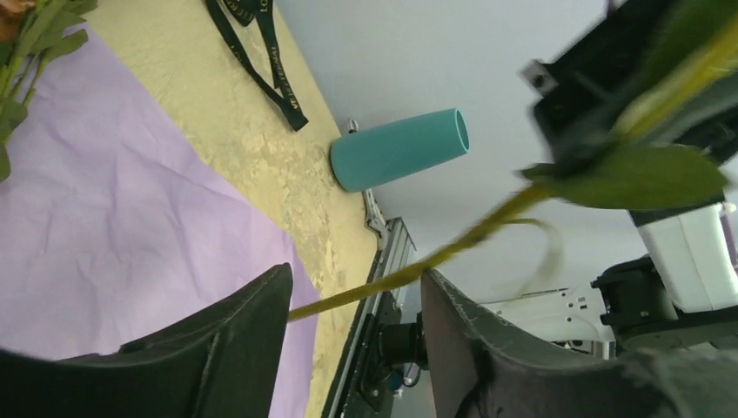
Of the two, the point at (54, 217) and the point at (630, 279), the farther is the point at (630, 279).
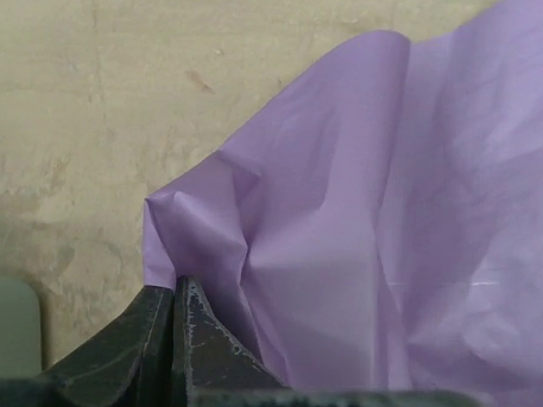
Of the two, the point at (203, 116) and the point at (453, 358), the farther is the point at (203, 116).
